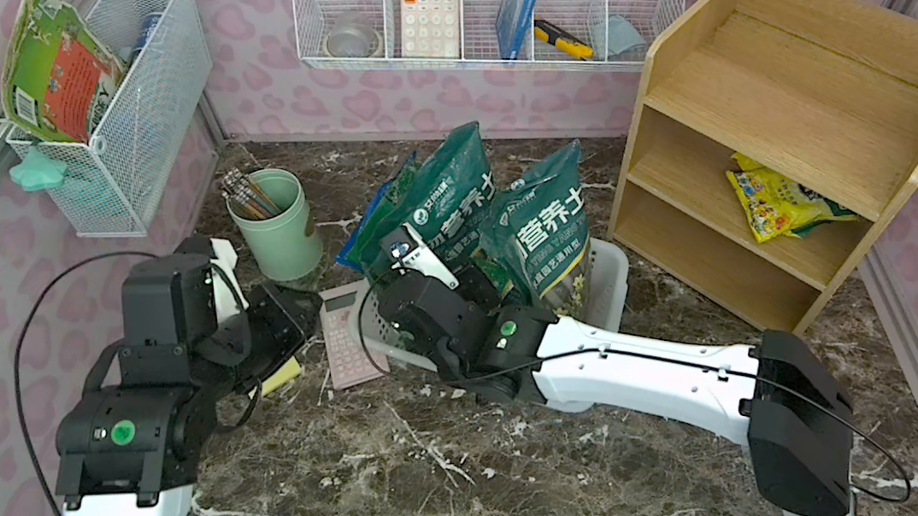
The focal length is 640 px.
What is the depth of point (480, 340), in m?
0.616
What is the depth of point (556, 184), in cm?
79.0
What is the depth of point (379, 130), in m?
1.268
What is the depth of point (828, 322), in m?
0.978
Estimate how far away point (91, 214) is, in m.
0.788
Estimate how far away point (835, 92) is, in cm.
83.4
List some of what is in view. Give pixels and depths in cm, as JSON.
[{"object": "coloured pencils in cup", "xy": [250, 198], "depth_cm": 93.1}, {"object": "wooden shelf unit", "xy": [781, 126], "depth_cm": 79.5}, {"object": "mint green pen cup", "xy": [289, 246], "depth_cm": 97.4}, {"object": "yellow fertilizer packet", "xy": [775, 206], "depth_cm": 86.4}]
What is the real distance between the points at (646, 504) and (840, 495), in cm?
39.8
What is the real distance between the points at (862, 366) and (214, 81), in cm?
117.0
